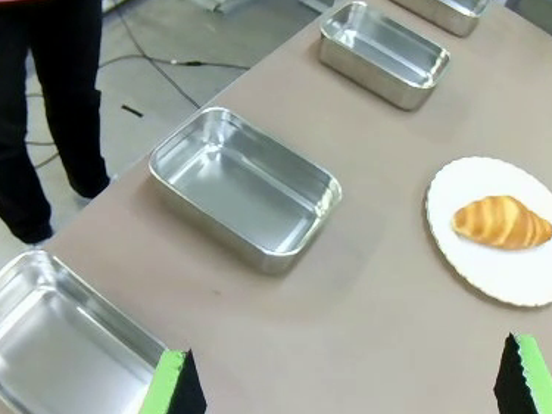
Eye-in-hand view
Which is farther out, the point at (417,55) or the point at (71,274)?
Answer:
That would be the point at (417,55).
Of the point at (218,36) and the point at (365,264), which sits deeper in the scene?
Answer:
My answer is the point at (218,36).
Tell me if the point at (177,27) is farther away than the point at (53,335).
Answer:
yes
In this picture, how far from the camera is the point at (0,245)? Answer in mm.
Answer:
Somewhere near 1454mm.
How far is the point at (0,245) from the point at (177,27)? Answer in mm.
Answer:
Best guess: 1180mm.
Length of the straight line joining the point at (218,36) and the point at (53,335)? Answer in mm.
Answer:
The distance is about 1877mm.
